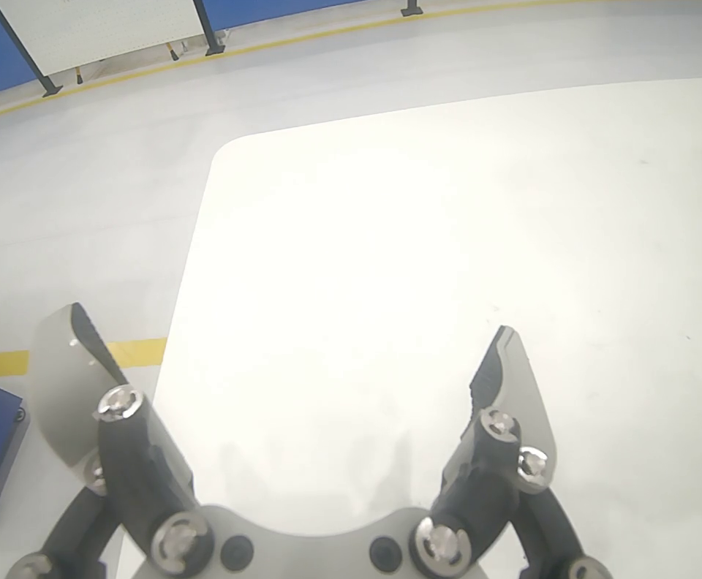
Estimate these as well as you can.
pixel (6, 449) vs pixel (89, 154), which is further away pixel (89, 154)
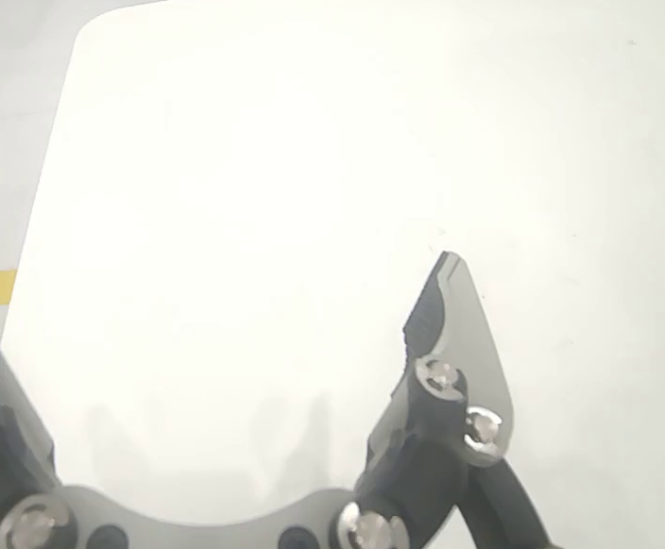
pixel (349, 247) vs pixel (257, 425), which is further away pixel (349, 247)
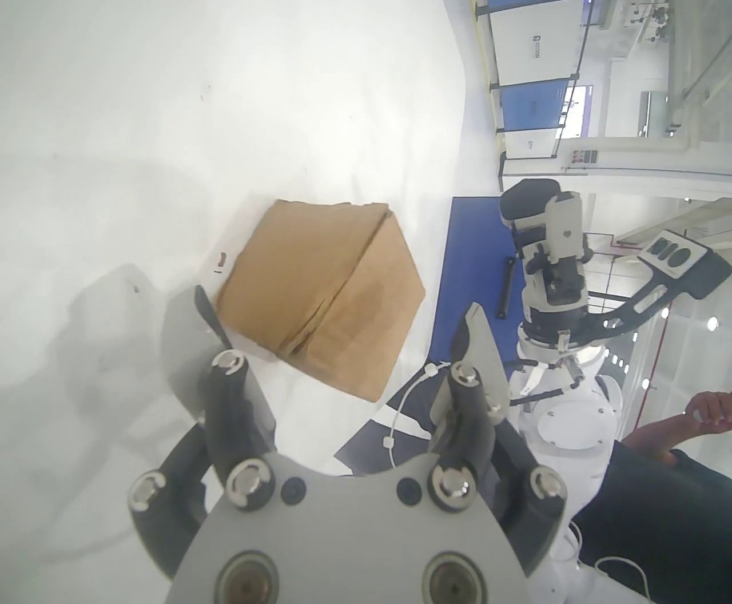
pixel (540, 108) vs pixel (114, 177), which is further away pixel (540, 108)
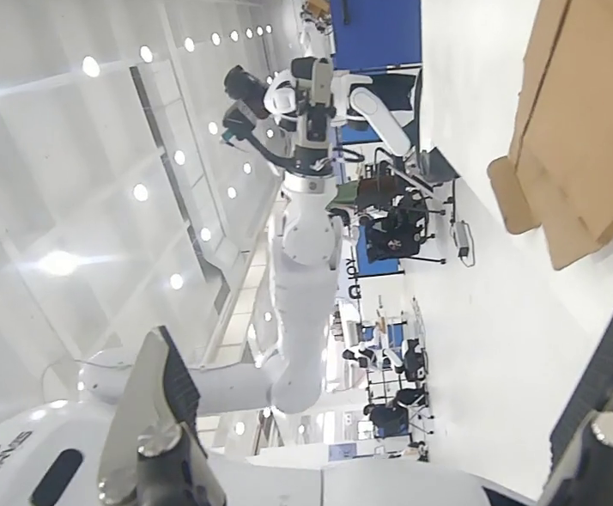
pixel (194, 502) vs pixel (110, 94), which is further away pixel (110, 94)
